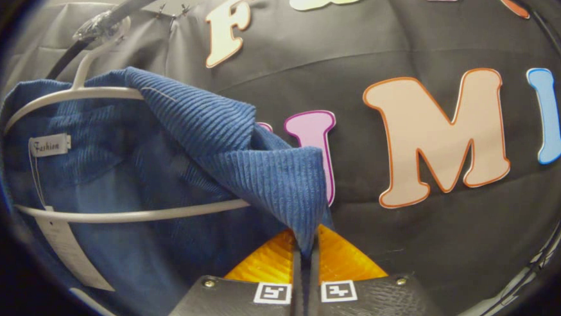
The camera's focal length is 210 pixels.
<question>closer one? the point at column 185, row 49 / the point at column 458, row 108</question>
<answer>The point at column 458, row 108.</answer>
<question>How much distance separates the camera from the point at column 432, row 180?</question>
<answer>Roughly 335 mm.</answer>
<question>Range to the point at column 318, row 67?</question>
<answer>Roughly 429 mm.</answer>
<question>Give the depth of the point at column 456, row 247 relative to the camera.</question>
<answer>Roughly 306 mm.</answer>
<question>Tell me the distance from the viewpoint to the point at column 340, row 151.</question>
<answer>Roughly 420 mm.</answer>
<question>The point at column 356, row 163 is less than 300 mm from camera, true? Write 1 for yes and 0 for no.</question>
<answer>0</answer>
